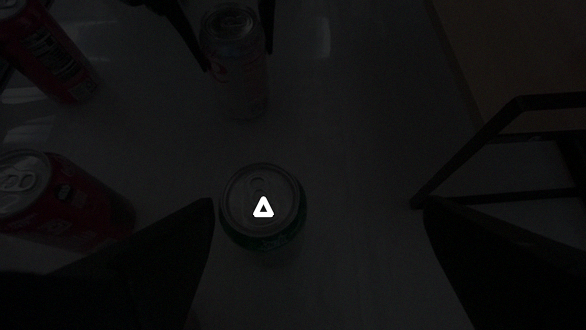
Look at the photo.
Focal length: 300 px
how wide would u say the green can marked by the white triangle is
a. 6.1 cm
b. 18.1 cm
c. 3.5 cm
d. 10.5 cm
a.
